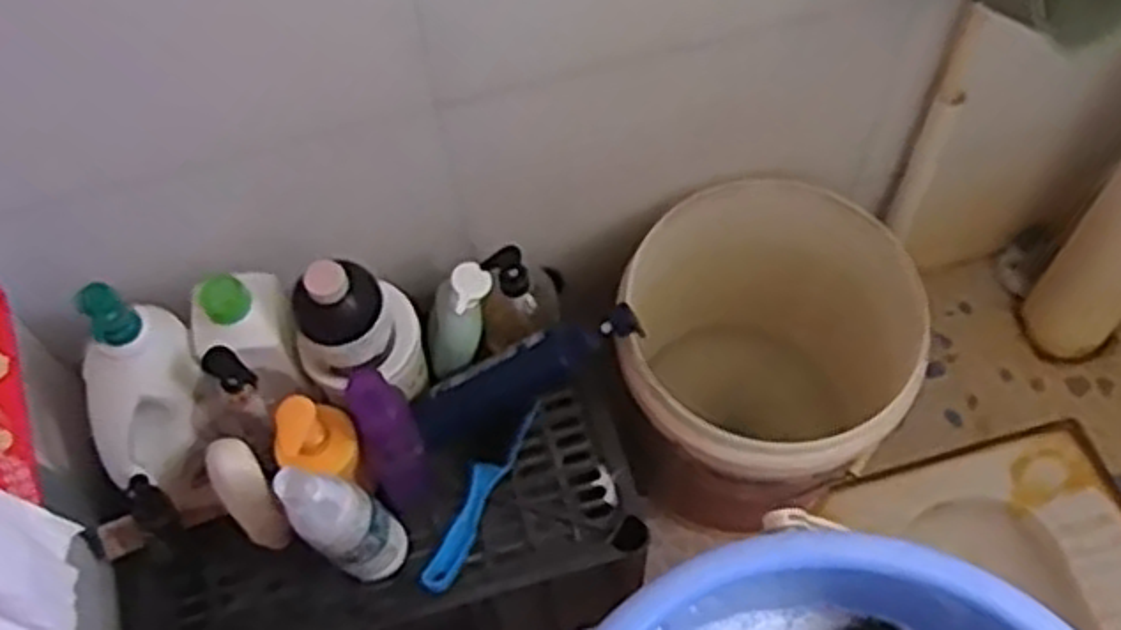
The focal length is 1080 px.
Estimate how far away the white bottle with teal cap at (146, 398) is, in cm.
95.9
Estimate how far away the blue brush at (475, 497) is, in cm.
110.2
